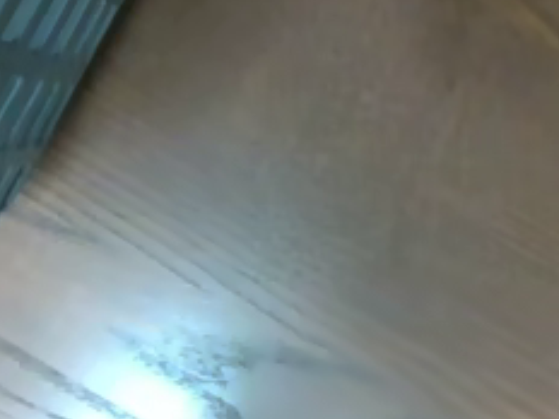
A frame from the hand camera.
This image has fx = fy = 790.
The estimated depth of the spot at (345, 196) from the camera is 38 cm.
The camera's distance to the spot at (319, 54) comes out to 37 cm.
Along the camera's viewing axis, the spot at (316, 27) is 37 cm out.
